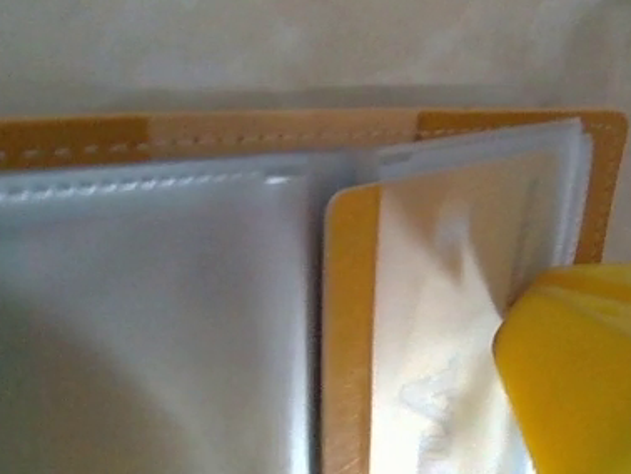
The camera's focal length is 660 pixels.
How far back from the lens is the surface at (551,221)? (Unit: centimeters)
Approximately 12.4 centimeters.
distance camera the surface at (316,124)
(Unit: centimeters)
Approximately 9.0 centimeters.
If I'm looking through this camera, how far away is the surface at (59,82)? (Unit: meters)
Approximately 0.072 meters.
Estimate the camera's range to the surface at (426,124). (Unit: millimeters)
Approximately 101 millimeters.
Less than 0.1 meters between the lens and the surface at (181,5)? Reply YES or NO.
YES.
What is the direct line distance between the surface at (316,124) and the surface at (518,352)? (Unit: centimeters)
Approximately 5.3 centimeters.
